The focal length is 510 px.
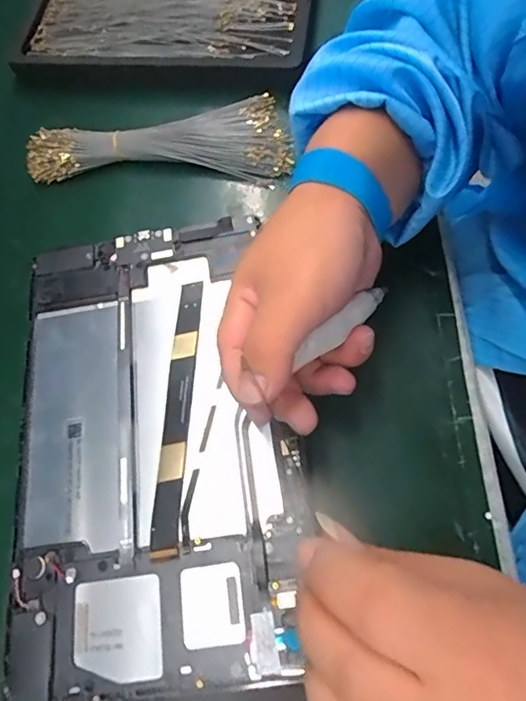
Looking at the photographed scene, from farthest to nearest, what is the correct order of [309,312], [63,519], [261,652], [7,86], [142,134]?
[7,86] > [142,134] > [63,519] > [261,652] > [309,312]

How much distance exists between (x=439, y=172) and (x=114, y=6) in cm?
34.1

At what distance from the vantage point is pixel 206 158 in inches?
13.84

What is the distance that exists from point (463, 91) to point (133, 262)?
0.204m

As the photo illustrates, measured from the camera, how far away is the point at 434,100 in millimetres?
227

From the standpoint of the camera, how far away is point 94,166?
36.5 centimetres

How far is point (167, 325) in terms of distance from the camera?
0.969 feet

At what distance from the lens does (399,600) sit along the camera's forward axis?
0.155 meters

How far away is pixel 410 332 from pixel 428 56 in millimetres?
152

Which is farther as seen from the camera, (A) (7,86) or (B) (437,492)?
(A) (7,86)

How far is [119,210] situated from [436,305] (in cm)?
23.8

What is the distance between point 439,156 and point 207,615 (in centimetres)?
24.1

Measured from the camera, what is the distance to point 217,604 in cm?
24.6

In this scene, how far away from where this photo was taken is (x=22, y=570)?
256 mm

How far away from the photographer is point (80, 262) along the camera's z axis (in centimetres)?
31.2

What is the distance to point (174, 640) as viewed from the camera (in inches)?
9.61

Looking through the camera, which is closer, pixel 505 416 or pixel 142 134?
pixel 505 416

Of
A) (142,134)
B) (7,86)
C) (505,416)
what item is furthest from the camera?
(7,86)

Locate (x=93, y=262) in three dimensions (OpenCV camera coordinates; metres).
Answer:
(-0.107, -0.056, 0.313)

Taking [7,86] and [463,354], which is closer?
[463,354]

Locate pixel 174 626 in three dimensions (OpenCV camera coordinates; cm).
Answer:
(-4.1, 12.6, 24.6)

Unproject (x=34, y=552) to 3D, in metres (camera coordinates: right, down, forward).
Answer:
(-0.114, 0.099, 0.259)

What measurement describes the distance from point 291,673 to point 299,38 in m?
0.407
